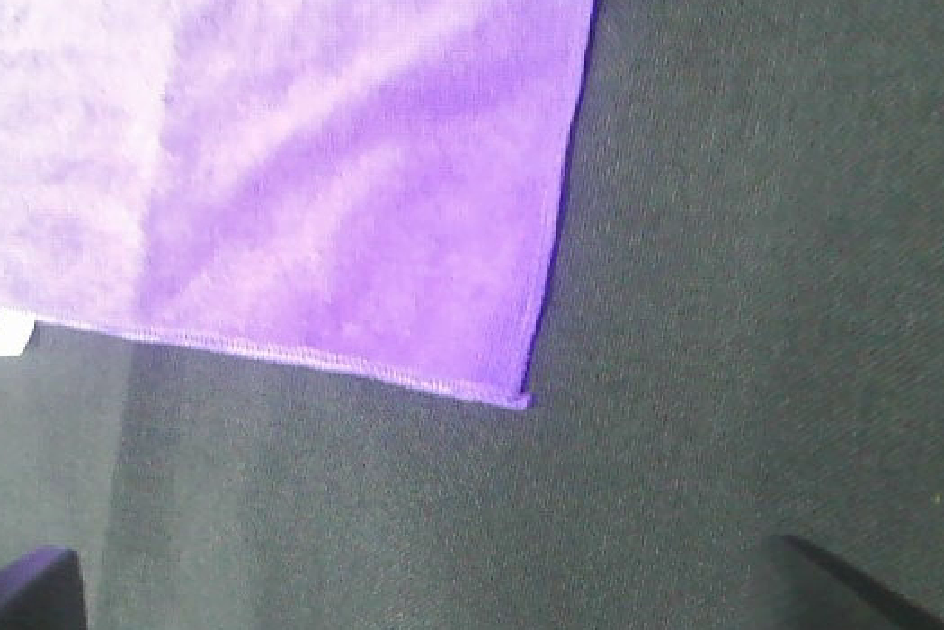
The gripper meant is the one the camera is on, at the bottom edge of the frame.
Prompt: fingertips to the towel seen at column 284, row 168 under 12 cm? Write 1 for yes and 0 for no.
Response: 0

